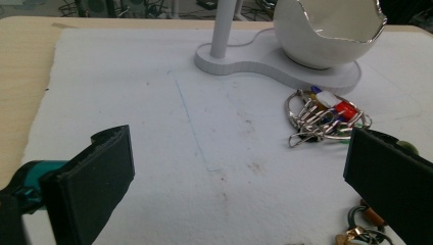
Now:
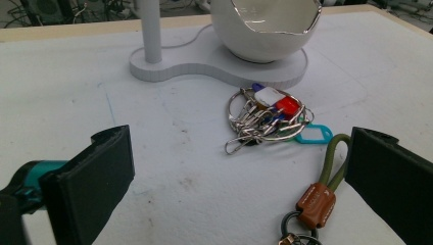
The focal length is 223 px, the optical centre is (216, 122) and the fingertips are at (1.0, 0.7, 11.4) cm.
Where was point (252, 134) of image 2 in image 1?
[314, 131]
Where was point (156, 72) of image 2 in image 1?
[221, 66]
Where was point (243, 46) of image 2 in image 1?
[303, 50]
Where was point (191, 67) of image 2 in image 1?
[251, 66]
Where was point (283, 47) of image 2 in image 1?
[343, 54]
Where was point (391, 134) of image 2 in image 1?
out of view
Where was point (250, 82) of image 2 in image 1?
[308, 85]
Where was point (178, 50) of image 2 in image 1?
[238, 49]
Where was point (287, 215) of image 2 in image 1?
[353, 209]
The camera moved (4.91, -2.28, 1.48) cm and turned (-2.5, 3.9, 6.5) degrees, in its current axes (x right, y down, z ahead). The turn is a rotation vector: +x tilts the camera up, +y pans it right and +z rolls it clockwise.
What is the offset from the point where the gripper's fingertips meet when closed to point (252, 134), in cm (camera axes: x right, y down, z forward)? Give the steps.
Match in image 1: (314, 131)
Lens distortion: small
With the camera's turn undone = (314, 131) rotated by (2.5, -3.9, -6.5) degrees = (296, 111)
Shift in x = 296 − 252 = 44 px
Pixels from centre = 296 − 216 = 80 px
Depth = (focal length × move right − pixels from centre × move ahead) ÷ shift = (223 × 4.91 − 80 × 1.48) ÷ 44 = (1094.93 − 118.4) ÷ 44 = 976.53 ÷ 44 = 22.2 cm
Right of the camera = (x − centre x) × depth ÷ focal length = (252 − 216) × 22.2 ÷ 223 = 3.6 cm
Down from the camera = (y − centre y) × depth ÷ focal length = (134 − 122) × 22.2 ÷ 223 = 1.2 cm
From the fingertips = (right, down, depth) − fingertips = (3.6, 1.2, 22.2) − (1.0, 0.7, 11.4) = (2.6, 0.5, 10.8) cm
Is that point where the fingertips would close? no
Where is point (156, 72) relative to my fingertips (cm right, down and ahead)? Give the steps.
Match in image 1: (221, 66)
Lens distortion: small
With the camera's turn undone = (221, 66) rotated by (2.5, -3.9, -6.5) degrees = (199, 56)
Shift in x = 199 − 156 = 43 px
Pixels from centre = 199 − 216 = -17 px
Depth = (focal length × move right − pixels from centre × move ahead) ÷ shift = (223 × 4.91 − (-17) × 1.48) ÷ 43 = (1094.93 − (-25.16)) ÷ 43 = 1120.09 ÷ 43 = 26.0 cm
Right of the camera = (x − centre x) × depth ÷ focal length = (156 − 216) × 26.0 ÷ 223 = -7.0 cm
Down from the camera = (y − centre y) × depth ÷ focal length = (72 − 122) × 26.0 ÷ 223 = -5.8 cm
From the fingertips = (right, down, depth) − fingertips = (-7.0, -5.8, 26.0) − (1.0, 0.7, 11.4) = (-8.0, -6.5, 14.6) cm
Is that point where the fingertips would close? no
